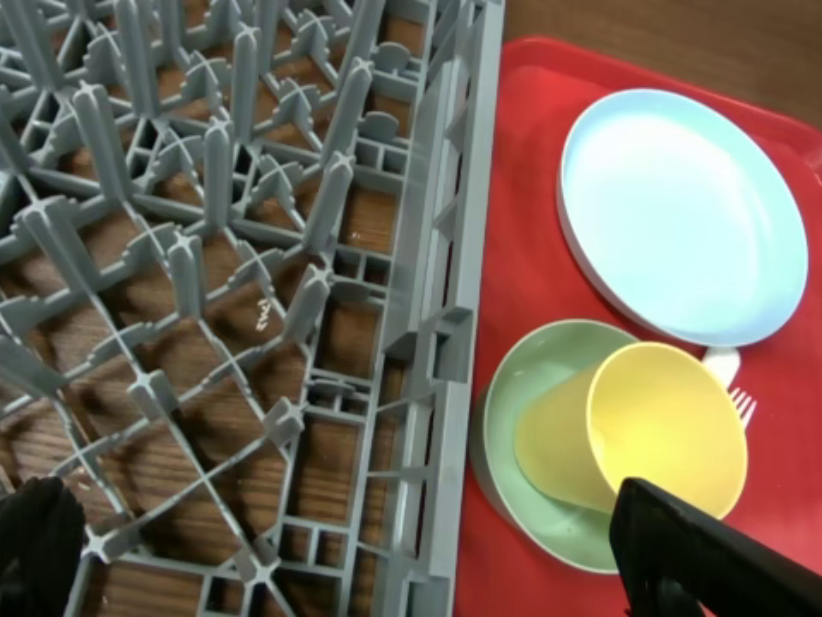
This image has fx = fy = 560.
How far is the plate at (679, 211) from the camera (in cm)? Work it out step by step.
Real size ≈ 18.3 cm
Edge pixels: (578, 118), (783, 323)
Apparent size = √((783 − 578)² + (323 − 118)²) = 290 px
Depth = focal length × real size ÷ apparent size = 560 × 18.3 ÷ 290 = 35.3 cm
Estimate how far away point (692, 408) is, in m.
0.250
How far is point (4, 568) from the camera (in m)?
0.076
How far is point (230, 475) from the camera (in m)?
0.267
